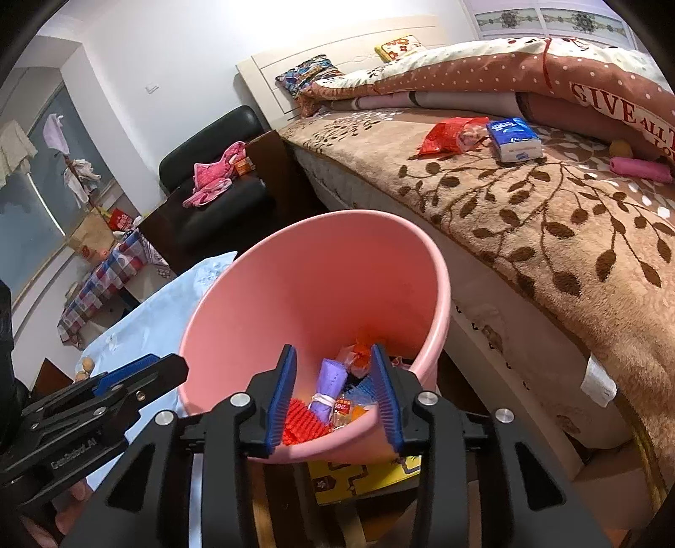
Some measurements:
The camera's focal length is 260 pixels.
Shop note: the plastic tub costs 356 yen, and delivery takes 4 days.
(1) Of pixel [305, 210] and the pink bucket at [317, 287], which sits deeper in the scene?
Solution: pixel [305, 210]
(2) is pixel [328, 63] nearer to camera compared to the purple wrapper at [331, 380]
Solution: No
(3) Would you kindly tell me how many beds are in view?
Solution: There is one bed in view.
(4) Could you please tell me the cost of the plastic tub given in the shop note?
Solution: It costs 356 yen.
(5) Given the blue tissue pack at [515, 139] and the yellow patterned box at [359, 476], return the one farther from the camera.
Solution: yellow patterned box
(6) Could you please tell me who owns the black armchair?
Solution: I'm sorry, but the photo can't show who owns the armchair.
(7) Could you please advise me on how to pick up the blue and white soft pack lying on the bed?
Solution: Please grip it gently by its sides so that the soft pack isn't crushed.
